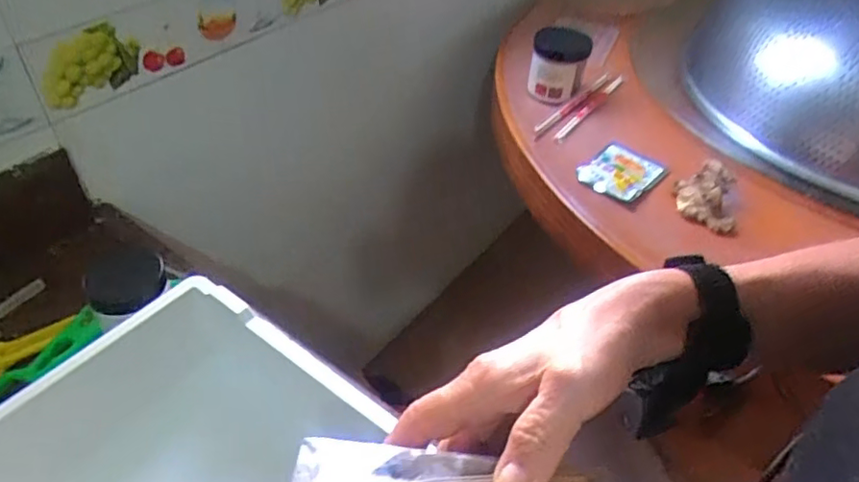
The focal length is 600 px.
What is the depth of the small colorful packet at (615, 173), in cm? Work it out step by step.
Endpoints: (575, 174), (667, 169)
Real span ≈ 12.1 cm
Span in the image = √((667 - 575)² + (174 - 169)²) = 92 px
Distance from the camera = focal length × real span / span in the image = 600 × 12.1 / 92 = 78.9 cm
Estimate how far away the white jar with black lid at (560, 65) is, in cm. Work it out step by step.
Endpoints: (557, 25), (557, 105)
Real span ≈ 12.2 cm
Span in the image = 105 - 25 = 80 px
Distance from the camera = focal length × real span / span in the image = 600 × 12.2 / 80 = 91.5 cm
